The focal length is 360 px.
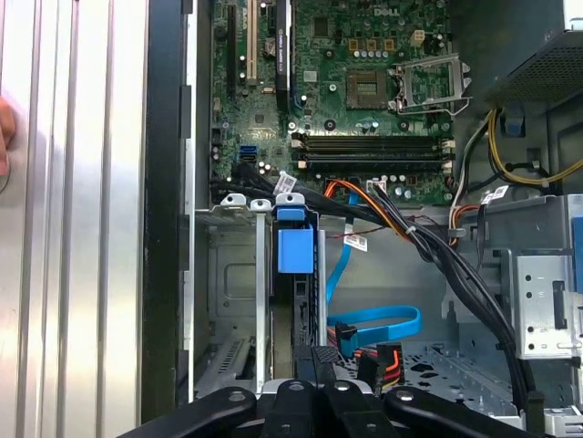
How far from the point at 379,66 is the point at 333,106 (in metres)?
0.064

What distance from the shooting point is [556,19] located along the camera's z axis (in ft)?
0.774

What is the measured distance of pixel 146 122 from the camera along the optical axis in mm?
204

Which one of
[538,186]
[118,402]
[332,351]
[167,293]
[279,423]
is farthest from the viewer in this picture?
[118,402]

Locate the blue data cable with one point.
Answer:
[383,321]

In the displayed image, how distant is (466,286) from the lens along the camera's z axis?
256 millimetres

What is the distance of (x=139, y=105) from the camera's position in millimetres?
385

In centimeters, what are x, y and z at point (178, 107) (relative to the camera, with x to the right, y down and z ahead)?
(-6.4, -6.7, 20.5)

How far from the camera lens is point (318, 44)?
373 millimetres

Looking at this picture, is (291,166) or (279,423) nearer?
(279,423)

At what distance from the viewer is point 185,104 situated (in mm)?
210

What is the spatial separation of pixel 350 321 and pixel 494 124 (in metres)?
0.247

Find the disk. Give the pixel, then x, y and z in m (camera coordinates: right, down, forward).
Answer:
(305,309), at (0.010, 0.052, 0.221)

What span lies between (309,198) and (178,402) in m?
0.172

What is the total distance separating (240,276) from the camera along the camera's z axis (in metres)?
0.371

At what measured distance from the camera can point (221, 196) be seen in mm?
349

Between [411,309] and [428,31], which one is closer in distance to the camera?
[411,309]

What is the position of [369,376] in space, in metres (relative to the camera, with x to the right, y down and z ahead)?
(0.041, 0.079, 0.186)

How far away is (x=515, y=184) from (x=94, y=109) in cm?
44.3
